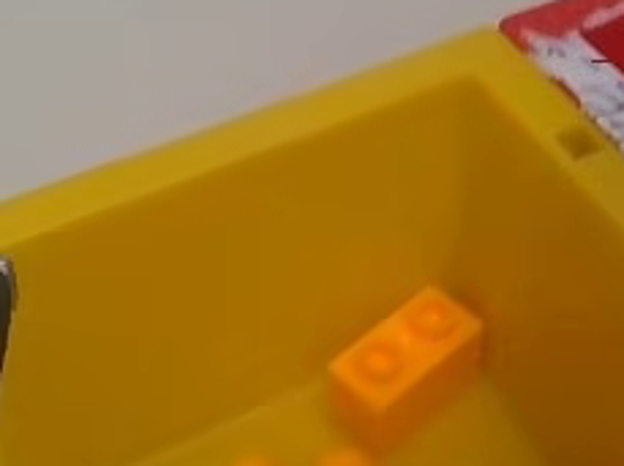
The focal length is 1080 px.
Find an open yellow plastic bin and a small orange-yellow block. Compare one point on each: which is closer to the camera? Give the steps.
Open yellow plastic bin: at (576, 246), depth ≈ 17.5 cm
Small orange-yellow block: at (410, 355), depth ≈ 20.9 cm
Depths: 17.5 < 20.9
Closer: open yellow plastic bin
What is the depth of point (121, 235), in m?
0.176
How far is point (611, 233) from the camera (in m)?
0.164
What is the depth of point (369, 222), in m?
0.200
